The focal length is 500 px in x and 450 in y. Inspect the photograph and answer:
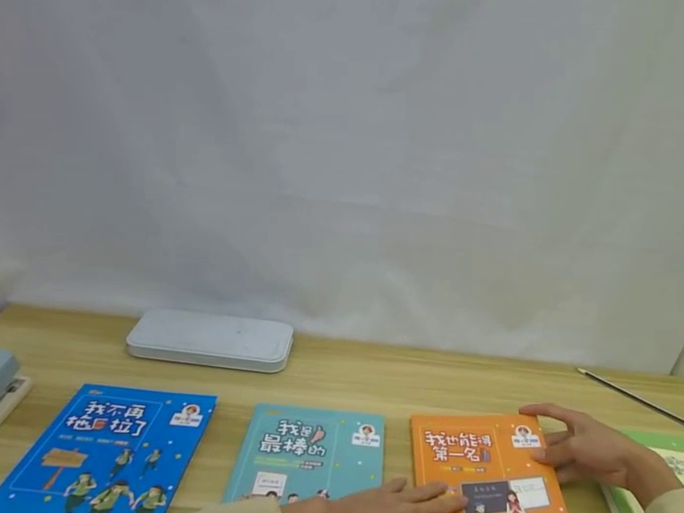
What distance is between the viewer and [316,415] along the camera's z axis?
1.914ft

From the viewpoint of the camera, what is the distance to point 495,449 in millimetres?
547

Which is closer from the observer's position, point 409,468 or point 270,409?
point 409,468

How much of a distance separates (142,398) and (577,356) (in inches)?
24.15

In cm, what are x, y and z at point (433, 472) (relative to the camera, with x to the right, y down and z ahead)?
(10.0, 26.4, 52.2)

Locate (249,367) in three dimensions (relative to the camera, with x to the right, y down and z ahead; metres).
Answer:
(-0.119, 0.163, 0.653)

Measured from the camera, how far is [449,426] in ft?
1.909

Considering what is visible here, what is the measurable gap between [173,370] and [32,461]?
184 millimetres

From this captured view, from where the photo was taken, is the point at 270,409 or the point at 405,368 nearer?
the point at 270,409

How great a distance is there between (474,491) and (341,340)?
12.09 inches

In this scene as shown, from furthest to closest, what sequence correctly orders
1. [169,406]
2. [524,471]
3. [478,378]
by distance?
[478,378] > [169,406] > [524,471]

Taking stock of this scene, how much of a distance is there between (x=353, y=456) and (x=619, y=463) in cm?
27.4

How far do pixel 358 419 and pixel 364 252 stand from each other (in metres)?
0.245

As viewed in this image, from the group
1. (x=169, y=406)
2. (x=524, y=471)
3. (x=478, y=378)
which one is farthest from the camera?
(x=478, y=378)

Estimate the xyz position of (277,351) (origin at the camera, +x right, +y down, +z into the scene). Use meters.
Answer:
(-0.084, 0.141, 0.657)

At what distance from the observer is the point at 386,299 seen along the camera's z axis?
0.711 meters

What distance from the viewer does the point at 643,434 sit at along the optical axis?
0.583 metres

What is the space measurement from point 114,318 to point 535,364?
24.16 inches

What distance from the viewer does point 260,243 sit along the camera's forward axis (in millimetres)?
682

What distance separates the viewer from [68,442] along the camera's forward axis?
0.523 m

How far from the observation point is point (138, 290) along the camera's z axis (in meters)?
0.703

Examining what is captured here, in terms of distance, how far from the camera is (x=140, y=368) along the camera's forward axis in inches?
25.67
